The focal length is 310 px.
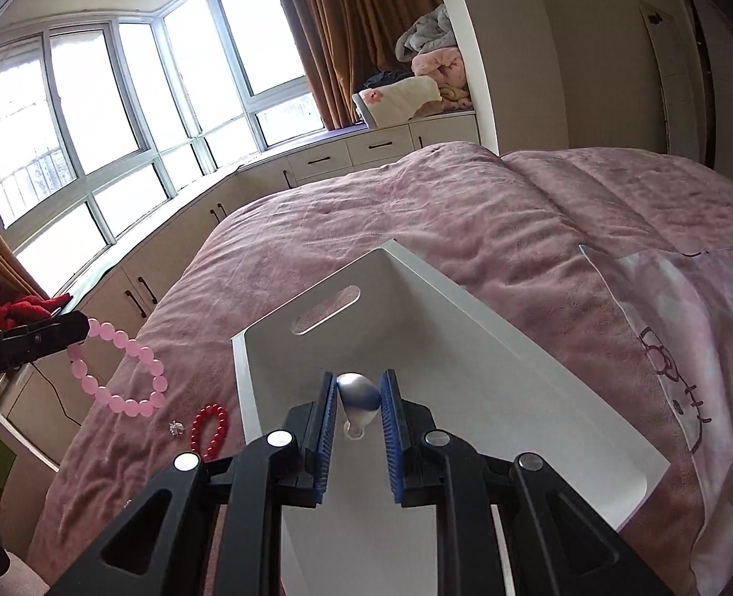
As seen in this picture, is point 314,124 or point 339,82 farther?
point 314,124

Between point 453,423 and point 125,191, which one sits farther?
point 125,191

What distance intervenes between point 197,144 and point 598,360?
2.83 metres

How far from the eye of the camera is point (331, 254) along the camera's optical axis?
50.3 centimetres

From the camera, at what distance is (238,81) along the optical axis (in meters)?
1.75

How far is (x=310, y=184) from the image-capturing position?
0.82 m

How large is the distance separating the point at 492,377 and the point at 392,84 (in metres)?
1.63

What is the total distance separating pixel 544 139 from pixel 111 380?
1.72 m

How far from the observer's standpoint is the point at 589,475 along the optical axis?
115mm

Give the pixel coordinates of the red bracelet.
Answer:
[210, 431]

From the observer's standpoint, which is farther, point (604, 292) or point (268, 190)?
point (268, 190)

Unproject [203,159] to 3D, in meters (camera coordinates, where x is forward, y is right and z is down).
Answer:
(2.159, -1.389, -1.192)

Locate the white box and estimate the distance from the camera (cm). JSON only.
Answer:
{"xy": [460, 369], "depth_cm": 25.9}

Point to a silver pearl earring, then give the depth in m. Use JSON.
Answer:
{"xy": [358, 399], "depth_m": 0.113}

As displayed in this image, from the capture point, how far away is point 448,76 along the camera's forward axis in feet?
4.26

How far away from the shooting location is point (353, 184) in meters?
0.72

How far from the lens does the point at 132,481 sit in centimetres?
24.7

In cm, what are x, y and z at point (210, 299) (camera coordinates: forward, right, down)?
(50.6, -28.3, 0.3)

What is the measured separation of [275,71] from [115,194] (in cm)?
142.6

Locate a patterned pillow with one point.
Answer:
[684, 349]

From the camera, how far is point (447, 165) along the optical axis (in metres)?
0.58
